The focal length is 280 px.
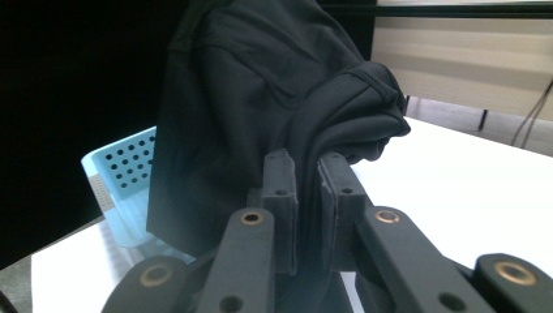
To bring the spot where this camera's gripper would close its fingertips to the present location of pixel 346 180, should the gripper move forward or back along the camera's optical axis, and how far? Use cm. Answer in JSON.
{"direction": "back", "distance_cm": 2.9}

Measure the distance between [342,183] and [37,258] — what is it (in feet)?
1.380

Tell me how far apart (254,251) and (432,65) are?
157.1cm

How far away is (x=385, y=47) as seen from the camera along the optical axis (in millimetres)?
1465

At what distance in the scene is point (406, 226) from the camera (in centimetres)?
6.6

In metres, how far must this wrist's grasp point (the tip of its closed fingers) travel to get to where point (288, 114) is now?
0.040

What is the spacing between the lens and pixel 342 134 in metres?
0.106

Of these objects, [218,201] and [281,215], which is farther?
[218,201]

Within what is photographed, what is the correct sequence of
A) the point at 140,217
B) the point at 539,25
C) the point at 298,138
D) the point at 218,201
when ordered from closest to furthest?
the point at 298,138 → the point at 218,201 → the point at 140,217 → the point at 539,25

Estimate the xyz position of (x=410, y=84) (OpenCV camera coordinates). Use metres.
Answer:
(0.700, -0.376, 1.474)

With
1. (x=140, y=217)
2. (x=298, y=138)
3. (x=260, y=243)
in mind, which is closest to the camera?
(x=260, y=243)

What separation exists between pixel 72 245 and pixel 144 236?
194 millimetres

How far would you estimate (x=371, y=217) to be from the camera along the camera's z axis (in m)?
0.069

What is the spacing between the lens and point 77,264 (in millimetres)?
326

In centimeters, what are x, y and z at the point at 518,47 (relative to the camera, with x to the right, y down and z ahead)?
(96.2, -43.1, 111.8)

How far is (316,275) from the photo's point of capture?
9.7cm

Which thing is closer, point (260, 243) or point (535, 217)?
point (260, 243)

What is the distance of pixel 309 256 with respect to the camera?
9.7 cm

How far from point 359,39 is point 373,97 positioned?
1.238 metres

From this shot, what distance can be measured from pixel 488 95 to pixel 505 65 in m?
0.139

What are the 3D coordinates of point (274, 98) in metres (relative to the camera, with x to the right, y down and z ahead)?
(-0.001, -0.030, 0.149)

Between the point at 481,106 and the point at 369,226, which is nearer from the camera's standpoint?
the point at 369,226

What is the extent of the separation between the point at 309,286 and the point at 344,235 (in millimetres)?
32

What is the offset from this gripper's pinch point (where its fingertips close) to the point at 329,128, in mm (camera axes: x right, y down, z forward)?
(12, -17, -3)

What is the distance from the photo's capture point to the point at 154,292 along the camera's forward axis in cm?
5.3

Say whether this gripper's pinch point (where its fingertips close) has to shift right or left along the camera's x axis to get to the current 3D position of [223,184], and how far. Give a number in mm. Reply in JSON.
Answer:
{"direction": "left", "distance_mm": 35}

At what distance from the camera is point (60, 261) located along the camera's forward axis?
13.08 inches
